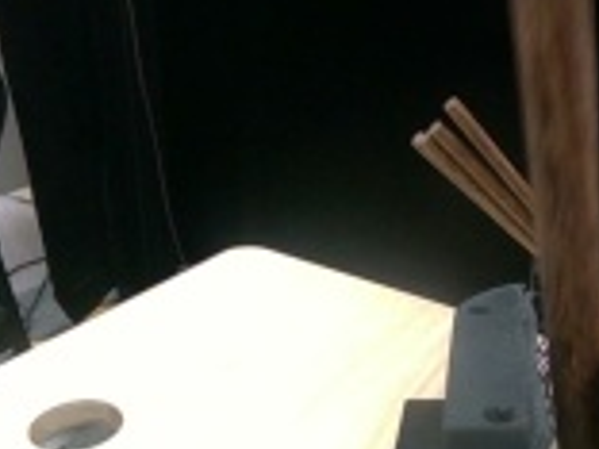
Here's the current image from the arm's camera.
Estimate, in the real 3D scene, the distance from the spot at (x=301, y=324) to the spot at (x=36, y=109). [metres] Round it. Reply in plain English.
The estimated distance from the spot at (x=36, y=109) to the spot at (x=301, y=324) is 1.01 m.

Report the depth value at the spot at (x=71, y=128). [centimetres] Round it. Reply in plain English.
Seen from the camera, the spot at (x=71, y=128) lies at a depth of 155 cm.

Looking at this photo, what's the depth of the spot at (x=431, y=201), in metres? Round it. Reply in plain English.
The depth of the spot at (x=431, y=201) is 1.33 m.

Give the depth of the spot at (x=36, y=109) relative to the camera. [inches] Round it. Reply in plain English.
From the viewpoint of this photo, the spot at (x=36, y=109) is 59 in away.

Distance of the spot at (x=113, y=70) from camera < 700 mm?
no

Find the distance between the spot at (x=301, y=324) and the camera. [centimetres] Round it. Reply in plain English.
The spot at (x=301, y=324) appears at a camera distance of 61 cm.

